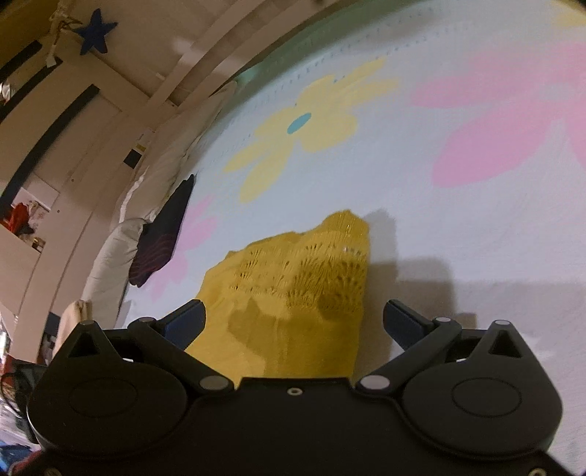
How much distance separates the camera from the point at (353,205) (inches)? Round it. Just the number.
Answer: 9
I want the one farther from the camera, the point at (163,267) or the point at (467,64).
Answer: point at (163,267)
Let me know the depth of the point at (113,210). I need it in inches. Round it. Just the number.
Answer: 32
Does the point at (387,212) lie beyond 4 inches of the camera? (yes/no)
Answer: Yes
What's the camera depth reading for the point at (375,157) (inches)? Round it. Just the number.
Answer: 9
